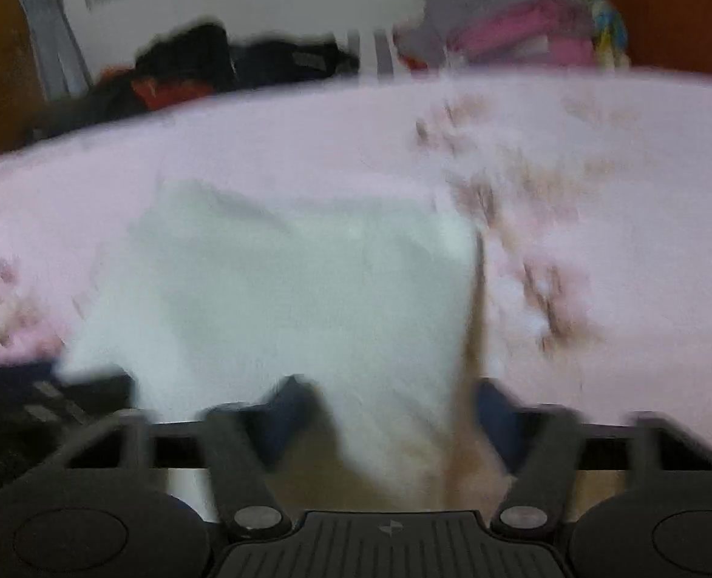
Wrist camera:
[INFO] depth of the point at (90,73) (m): 1.697
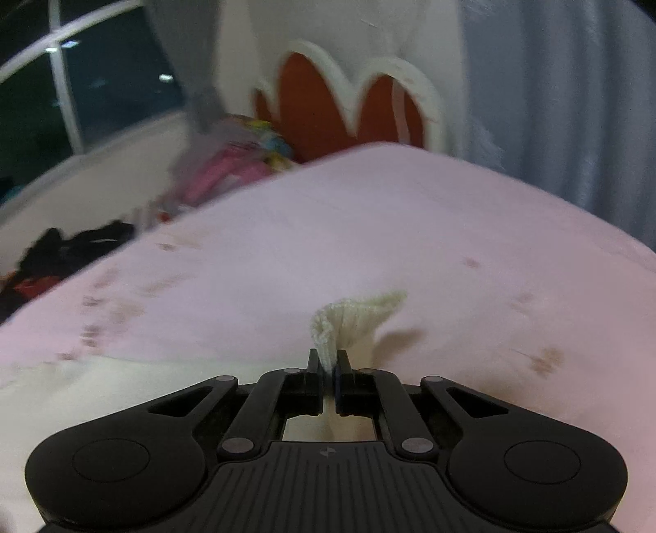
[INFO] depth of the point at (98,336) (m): 0.302
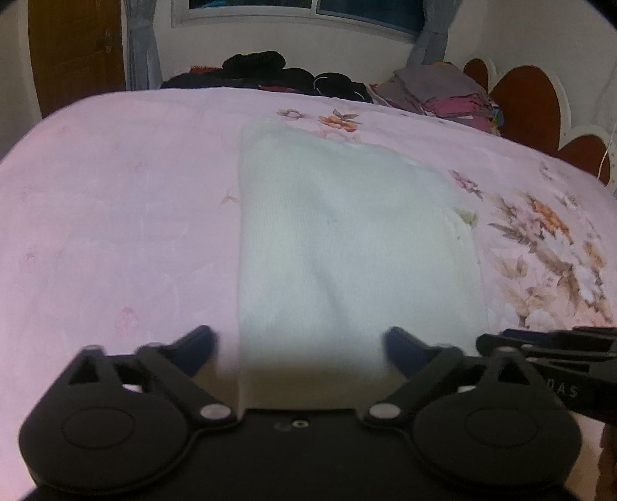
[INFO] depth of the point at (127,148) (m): 0.302
